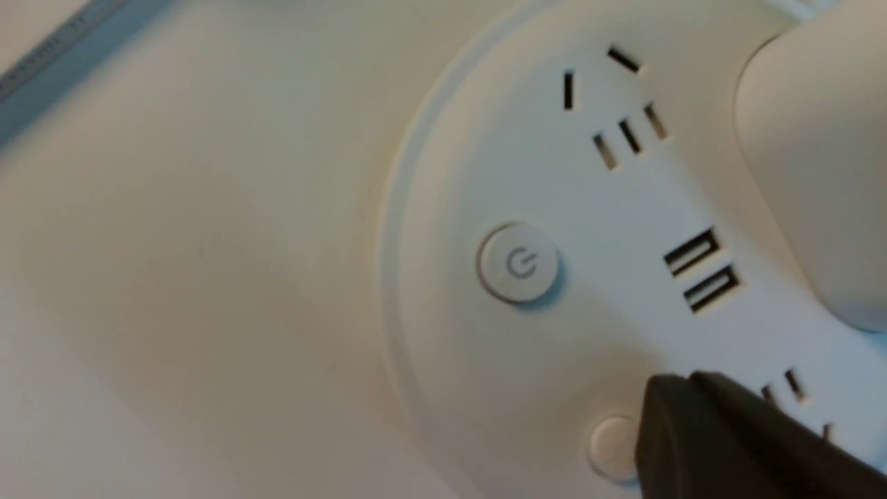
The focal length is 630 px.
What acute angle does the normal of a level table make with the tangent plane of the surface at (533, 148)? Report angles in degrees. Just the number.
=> 88
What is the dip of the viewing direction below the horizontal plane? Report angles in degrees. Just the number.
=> 80
